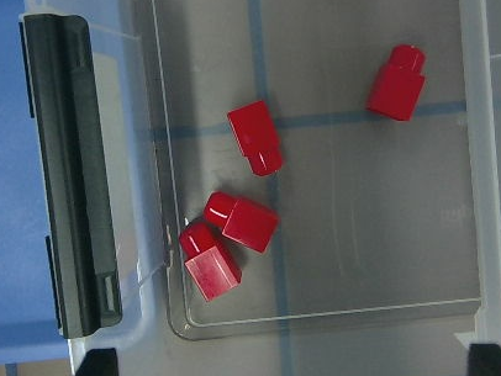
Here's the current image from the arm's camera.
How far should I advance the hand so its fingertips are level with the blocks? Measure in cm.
29 cm
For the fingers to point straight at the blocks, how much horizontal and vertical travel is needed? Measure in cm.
left: 1 cm, up: 4 cm
